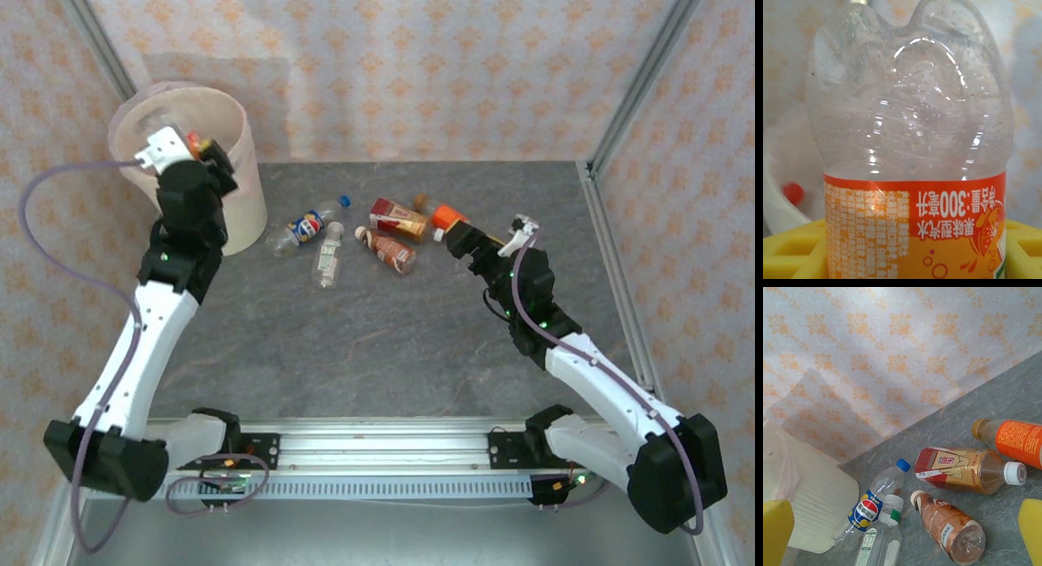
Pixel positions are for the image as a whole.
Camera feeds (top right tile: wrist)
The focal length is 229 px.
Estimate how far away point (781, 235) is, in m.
0.071
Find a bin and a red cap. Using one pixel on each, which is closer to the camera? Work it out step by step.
Bin: pixel (767, 197), depth ≈ 21.9 cm
Red cap: pixel (792, 192), depth ≈ 30.2 cm
Comparison: 21.9 < 30.2
Closer to the camera: bin
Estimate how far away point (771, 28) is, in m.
0.318
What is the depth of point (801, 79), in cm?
41.0
